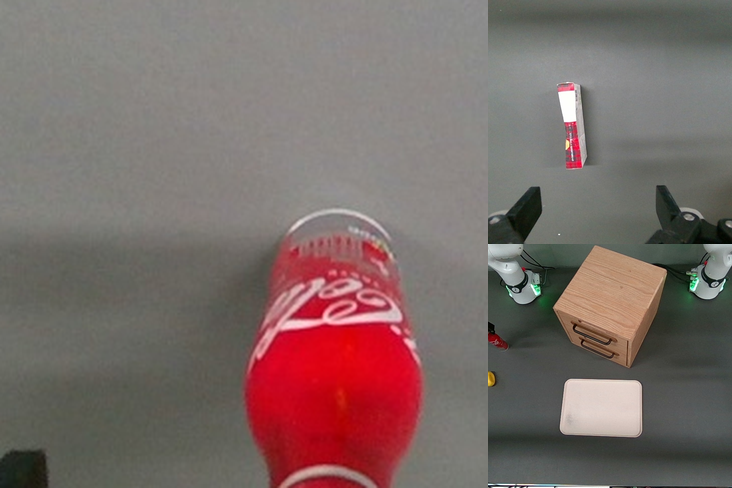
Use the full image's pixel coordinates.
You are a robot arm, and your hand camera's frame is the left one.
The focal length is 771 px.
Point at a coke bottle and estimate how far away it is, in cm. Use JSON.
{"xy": [335, 431], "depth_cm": 18.4}
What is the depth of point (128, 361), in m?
0.342
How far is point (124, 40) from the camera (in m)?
0.306
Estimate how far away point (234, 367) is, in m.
0.342
